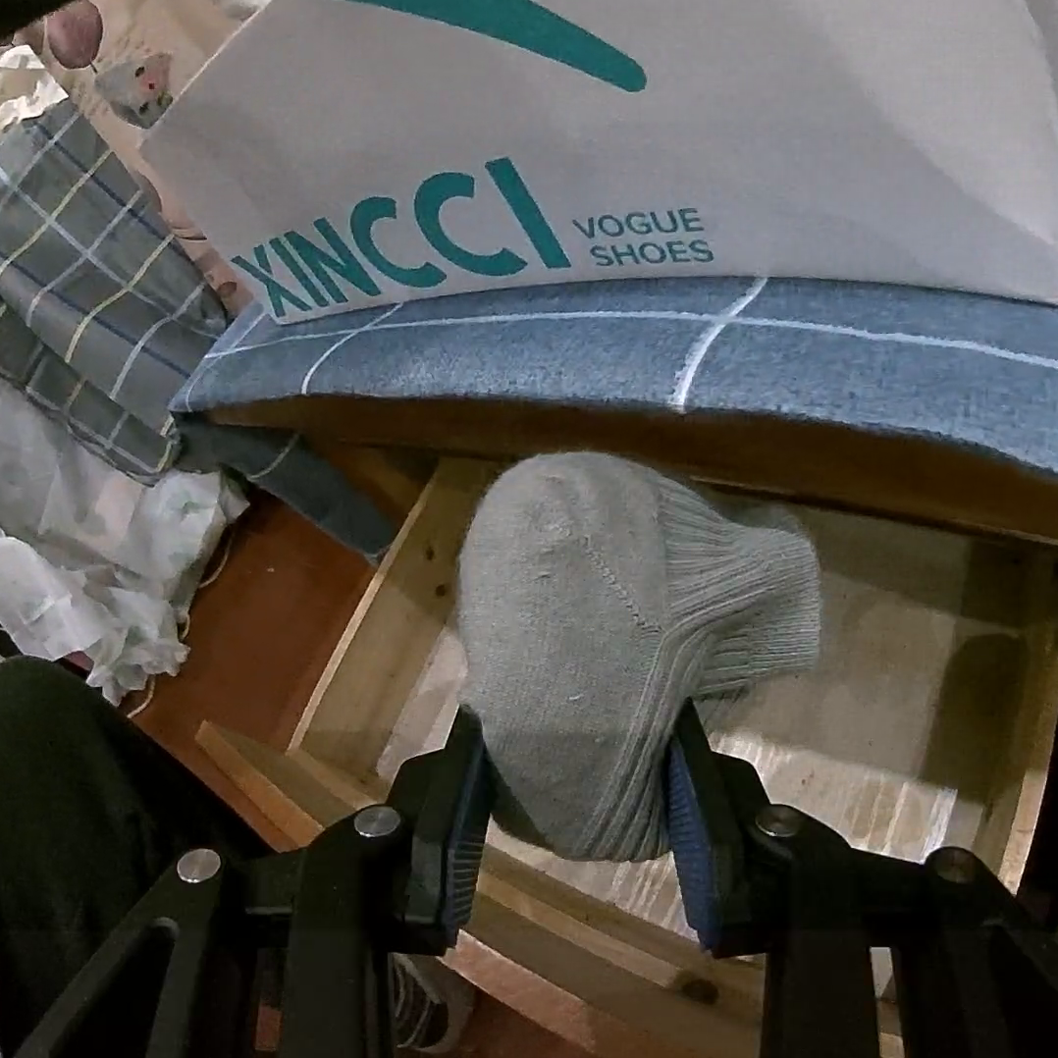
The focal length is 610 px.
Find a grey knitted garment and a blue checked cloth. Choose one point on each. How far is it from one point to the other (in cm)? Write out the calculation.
Grey knitted garment: at (611, 613), depth ≈ 10.5 cm
Blue checked cloth: at (876, 378), depth ≈ 9.3 cm
Gap across the image ≈ 6.2 cm
Depth gap = 10.5 − 9.3 = 1.2 cm
Total distance = √(gap across the image² + depth gap²) = √(6.2² + 1.2²) = 6.3 cm
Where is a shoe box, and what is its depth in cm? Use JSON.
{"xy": [680, 83], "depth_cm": 8.8}
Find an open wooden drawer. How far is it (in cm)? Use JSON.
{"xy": [876, 702], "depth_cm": 27.3}
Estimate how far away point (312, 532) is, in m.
0.988
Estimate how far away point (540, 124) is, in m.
0.109
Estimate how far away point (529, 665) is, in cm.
10.2
